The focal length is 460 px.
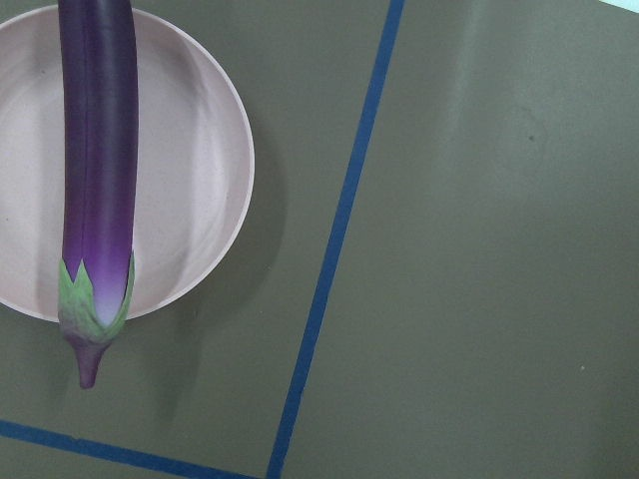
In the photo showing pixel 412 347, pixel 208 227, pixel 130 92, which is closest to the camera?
pixel 130 92

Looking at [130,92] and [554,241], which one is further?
[554,241]

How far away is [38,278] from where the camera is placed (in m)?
0.296

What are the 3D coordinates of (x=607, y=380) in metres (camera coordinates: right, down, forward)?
(0.213, 0.103, 0.342)

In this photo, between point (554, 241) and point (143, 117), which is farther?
point (554, 241)

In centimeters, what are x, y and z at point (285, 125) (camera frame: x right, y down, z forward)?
(-2.4, -8.2, 32.5)

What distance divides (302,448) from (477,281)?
171mm

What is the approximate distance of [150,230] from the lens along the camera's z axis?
310 mm

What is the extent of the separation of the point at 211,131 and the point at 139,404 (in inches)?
7.55

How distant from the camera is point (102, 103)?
10.25 inches

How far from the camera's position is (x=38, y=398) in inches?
12.16

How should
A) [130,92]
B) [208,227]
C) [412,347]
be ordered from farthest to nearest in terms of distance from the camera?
[412,347]
[208,227]
[130,92]

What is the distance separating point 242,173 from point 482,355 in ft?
0.699

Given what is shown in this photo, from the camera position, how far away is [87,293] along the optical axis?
25.5cm

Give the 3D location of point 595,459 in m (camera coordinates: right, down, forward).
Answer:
(0.204, 0.161, 0.340)

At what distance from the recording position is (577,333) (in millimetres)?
341

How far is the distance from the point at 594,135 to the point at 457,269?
145 millimetres

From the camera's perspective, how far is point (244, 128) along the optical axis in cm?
29.2

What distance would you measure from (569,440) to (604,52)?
290 mm

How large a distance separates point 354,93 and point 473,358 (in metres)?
0.209

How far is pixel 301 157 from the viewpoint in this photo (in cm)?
32.5

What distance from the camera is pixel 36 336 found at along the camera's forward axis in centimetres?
31.0

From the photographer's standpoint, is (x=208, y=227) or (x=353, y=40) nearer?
(x=208, y=227)
